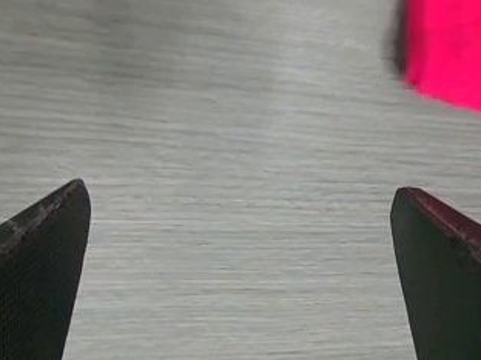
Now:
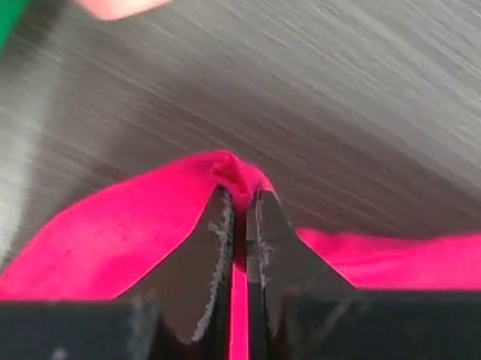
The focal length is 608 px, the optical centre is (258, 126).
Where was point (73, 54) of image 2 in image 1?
out of view
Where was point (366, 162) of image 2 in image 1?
out of view
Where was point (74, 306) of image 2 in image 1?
on the gripper
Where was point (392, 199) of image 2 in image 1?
out of view
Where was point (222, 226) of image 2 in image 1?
on the gripper
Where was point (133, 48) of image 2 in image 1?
out of view
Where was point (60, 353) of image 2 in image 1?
on the gripper
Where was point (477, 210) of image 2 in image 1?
out of view
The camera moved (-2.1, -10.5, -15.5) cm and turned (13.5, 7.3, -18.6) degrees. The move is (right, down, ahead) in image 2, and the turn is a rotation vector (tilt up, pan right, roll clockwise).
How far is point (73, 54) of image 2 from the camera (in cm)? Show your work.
In image 1: out of view, so can't triangulate
Depth ~ 30.5 cm
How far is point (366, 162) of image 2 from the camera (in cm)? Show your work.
In image 1: out of view, so can't triangulate
Depth ~ 37.7 cm
